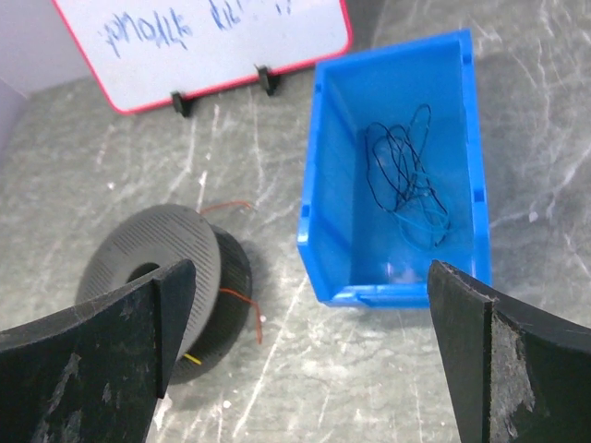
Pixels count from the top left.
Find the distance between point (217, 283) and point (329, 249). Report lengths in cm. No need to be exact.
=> Best guess: 12 centimetres.
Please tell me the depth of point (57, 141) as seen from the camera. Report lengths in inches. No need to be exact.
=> Looks like 30 inches.
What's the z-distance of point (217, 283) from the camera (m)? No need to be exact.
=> Its depth is about 0.41 metres.
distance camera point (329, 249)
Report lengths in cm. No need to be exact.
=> 38 centimetres from the camera.
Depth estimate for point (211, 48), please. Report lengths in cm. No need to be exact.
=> 57 centimetres from the camera.
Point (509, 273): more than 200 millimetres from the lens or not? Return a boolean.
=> true
